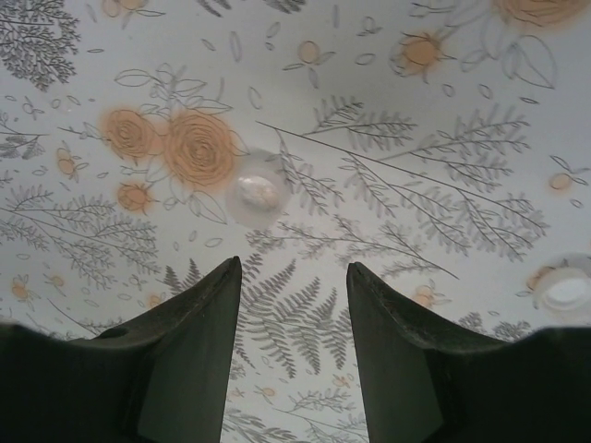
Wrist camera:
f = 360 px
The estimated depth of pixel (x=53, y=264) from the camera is 0.260 m.
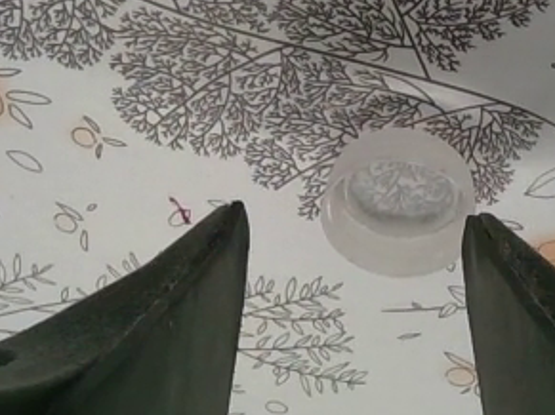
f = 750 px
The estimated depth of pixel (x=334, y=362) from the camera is 0.210 m.
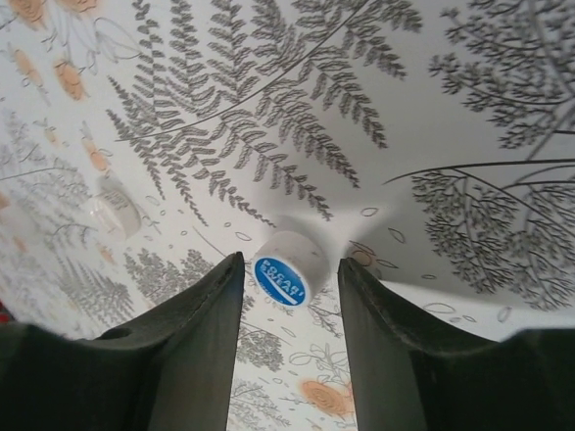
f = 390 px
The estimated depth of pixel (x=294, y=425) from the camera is 0.263 m.
